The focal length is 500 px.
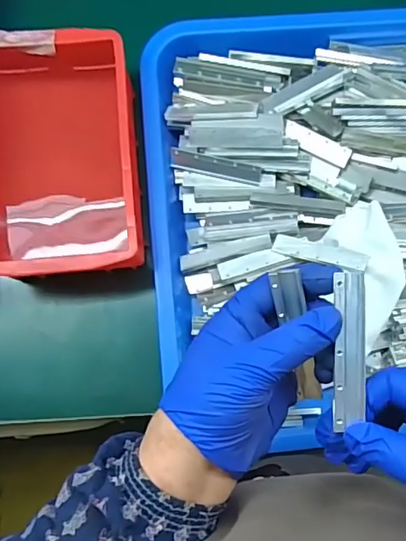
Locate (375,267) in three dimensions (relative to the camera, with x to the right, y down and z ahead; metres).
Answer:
(0.143, -0.002, 0.395)

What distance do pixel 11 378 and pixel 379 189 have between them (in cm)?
36.8

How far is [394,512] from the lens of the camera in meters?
0.26

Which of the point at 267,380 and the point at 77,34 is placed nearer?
the point at 267,380

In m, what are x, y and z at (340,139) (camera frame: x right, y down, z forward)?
(0.120, -0.111, 0.426)

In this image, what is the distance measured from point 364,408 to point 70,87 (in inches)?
16.43

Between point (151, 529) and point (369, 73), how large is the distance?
0.40m

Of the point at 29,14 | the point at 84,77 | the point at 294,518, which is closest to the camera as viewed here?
the point at 294,518

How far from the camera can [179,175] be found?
1.548ft

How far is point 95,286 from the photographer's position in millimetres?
477

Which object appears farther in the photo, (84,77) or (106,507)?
(84,77)

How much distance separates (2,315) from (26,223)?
8.9 cm

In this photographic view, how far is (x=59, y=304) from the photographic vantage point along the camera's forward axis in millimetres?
478

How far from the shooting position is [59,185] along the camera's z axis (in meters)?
0.52

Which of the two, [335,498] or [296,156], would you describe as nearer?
[335,498]

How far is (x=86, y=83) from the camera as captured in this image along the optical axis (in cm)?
52.3

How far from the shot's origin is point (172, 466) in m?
0.24

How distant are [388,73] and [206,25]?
17.4 centimetres

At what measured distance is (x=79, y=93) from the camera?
52.2 centimetres

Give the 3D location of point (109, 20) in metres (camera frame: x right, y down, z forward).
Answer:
(-0.093, -0.267, 0.603)

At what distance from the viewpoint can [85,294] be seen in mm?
478

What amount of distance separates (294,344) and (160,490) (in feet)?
0.32

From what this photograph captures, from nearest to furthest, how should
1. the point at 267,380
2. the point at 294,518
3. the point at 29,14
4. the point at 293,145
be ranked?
the point at 267,380
the point at 294,518
the point at 293,145
the point at 29,14
